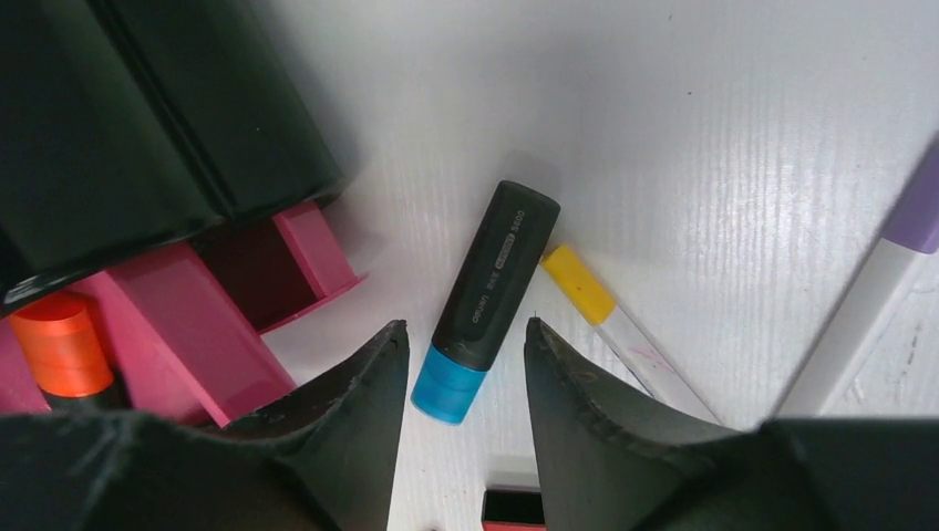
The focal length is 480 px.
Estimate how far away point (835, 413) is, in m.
0.162
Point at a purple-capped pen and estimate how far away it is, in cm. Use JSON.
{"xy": [908, 243], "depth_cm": 13.5}
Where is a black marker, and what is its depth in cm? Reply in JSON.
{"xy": [516, 226], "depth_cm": 16.6}
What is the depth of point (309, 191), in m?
0.164
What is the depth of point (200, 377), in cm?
12.2
